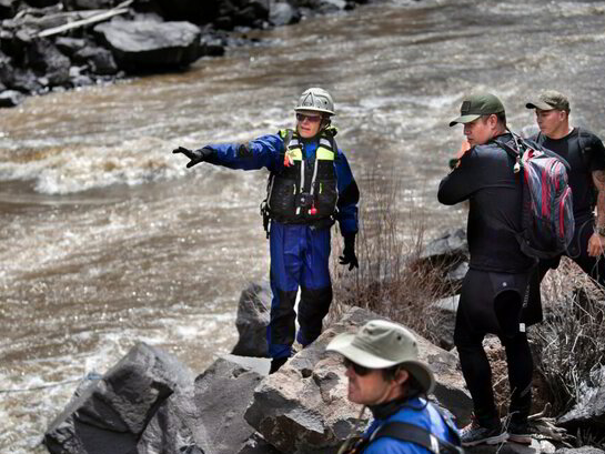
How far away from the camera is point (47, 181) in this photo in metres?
12.2

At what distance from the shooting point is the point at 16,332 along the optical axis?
8106 millimetres

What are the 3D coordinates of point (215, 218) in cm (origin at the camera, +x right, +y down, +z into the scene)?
(-98, -10, 1052)

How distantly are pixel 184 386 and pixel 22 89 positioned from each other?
12.7 m

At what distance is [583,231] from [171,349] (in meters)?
3.92

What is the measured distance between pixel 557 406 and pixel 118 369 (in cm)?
272

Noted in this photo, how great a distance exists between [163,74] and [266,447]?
14.3 metres

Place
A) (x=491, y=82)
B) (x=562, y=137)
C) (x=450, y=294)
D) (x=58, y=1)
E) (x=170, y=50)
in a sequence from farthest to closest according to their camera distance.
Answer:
(x=58, y=1) > (x=170, y=50) > (x=491, y=82) > (x=450, y=294) > (x=562, y=137)

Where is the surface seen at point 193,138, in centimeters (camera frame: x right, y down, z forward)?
(-157, -128, 1340)

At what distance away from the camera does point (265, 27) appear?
886 inches

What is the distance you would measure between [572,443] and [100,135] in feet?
35.3

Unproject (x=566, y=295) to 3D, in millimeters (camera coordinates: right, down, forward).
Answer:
(1492, 389, 5210)

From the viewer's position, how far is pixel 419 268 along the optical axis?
20.4ft

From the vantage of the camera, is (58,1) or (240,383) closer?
(240,383)

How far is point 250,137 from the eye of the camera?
13.2m

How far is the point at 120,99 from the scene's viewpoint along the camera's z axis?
1635 centimetres

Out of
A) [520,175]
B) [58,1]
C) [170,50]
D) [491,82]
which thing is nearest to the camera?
[520,175]

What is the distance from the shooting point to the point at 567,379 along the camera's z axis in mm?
4862

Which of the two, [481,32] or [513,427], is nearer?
[513,427]

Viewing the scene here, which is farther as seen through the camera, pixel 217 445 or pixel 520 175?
pixel 217 445

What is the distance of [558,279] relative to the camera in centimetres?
564

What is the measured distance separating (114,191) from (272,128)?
2.84 m

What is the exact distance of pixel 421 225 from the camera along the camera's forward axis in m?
6.45
